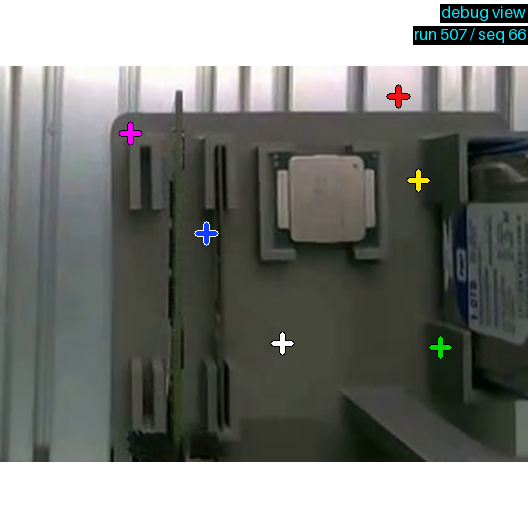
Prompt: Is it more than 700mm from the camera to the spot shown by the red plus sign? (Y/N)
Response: N

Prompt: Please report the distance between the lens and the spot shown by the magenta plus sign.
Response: 354mm

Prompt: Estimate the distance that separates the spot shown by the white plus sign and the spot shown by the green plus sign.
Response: 77mm

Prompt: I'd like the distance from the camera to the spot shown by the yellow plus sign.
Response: 385mm

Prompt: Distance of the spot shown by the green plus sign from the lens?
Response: 378mm

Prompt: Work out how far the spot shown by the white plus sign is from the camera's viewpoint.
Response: 375mm

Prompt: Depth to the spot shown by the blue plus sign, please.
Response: 363mm

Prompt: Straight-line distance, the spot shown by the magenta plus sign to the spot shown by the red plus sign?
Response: 143mm

